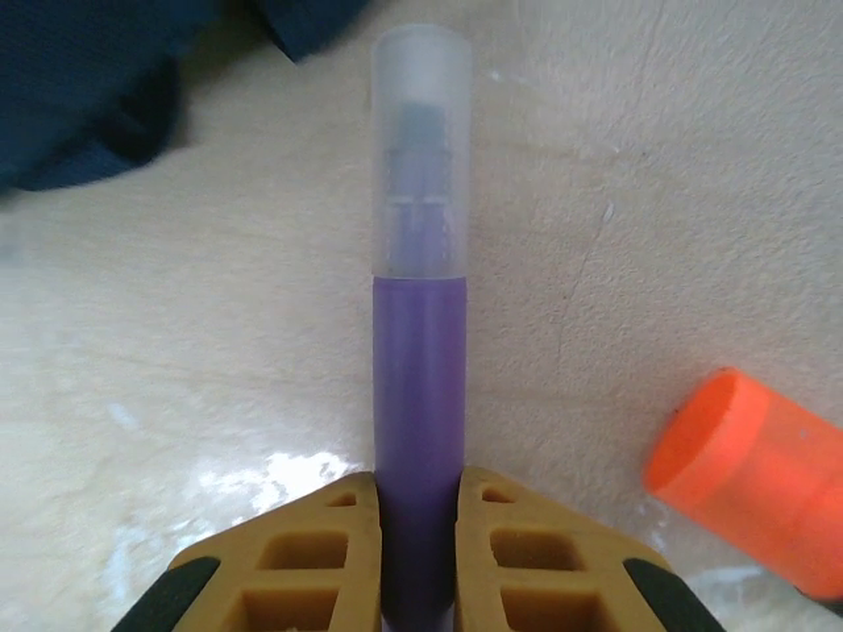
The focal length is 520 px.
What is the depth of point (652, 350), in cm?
9.5
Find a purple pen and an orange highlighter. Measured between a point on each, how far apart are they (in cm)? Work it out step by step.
Purple pen: at (423, 62), depth ≈ 8.0 cm
Orange highlighter: at (744, 461), depth ≈ 8.1 cm
Offset across the image ≈ 8.1 cm
Depth offset = 8.1 - 8.0 = 0.1 cm
Straight-line distance = sqrt(offset across the image^2 + depth offset^2) = sqrt(8.1^2 + 0.1^2) = 8.1 cm
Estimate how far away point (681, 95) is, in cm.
9.0
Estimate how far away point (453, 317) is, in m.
0.083
